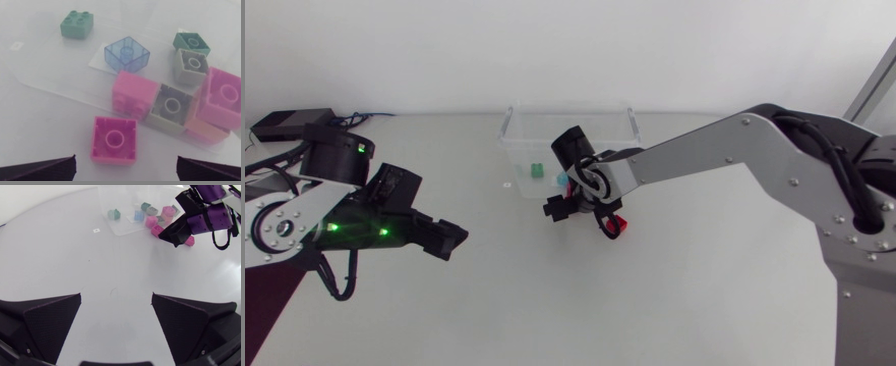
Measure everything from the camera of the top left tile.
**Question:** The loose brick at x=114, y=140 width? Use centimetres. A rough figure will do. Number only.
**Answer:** 3

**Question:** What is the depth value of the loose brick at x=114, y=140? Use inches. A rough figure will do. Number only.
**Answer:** 5

